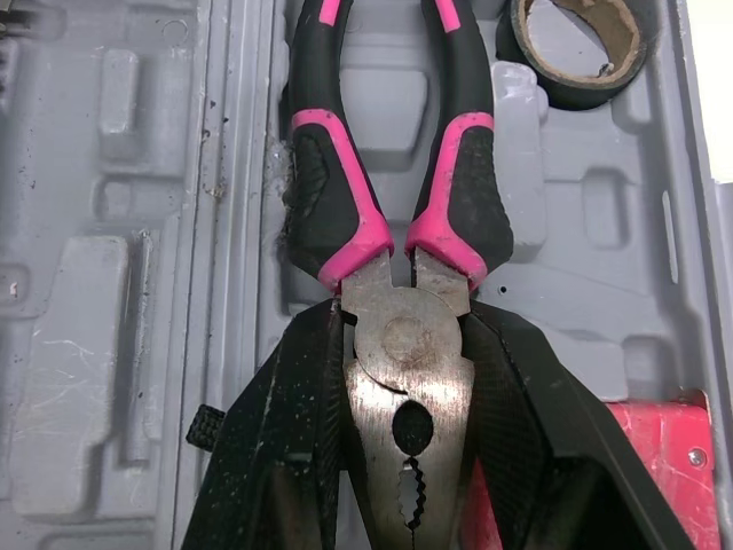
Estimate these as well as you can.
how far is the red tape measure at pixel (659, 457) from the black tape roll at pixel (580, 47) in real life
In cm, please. 11.4 cm
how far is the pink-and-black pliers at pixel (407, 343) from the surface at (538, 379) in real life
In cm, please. 2.5 cm
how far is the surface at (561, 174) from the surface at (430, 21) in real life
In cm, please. 5.7 cm
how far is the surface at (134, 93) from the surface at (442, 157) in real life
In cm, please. 8.6 cm
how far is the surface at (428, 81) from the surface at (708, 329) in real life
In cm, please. 9.8 cm
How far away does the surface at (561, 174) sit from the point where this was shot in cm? 12.4 cm
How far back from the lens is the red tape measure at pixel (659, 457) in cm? 10.5 cm
